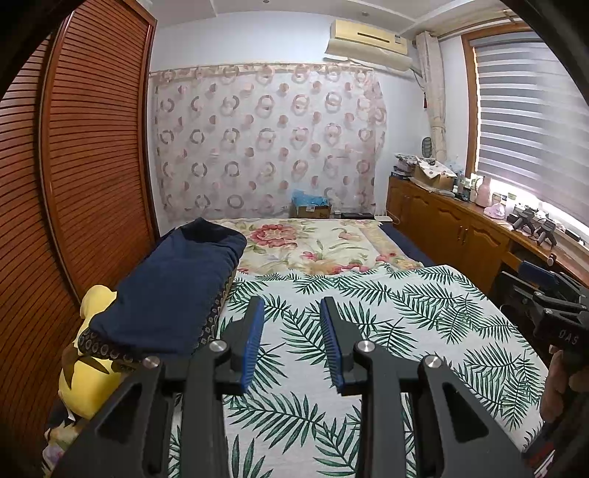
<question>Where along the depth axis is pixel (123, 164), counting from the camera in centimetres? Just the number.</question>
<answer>81.4</answer>
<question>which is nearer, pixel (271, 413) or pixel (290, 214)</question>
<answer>pixel (271, 413)</answer>
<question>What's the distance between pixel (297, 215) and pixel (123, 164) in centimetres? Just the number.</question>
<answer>149.2</answer>
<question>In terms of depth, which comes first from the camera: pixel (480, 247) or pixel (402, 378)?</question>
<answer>pixel (402, 378)</answer>
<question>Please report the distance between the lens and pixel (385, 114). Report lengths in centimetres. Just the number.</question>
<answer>187.8</answer>
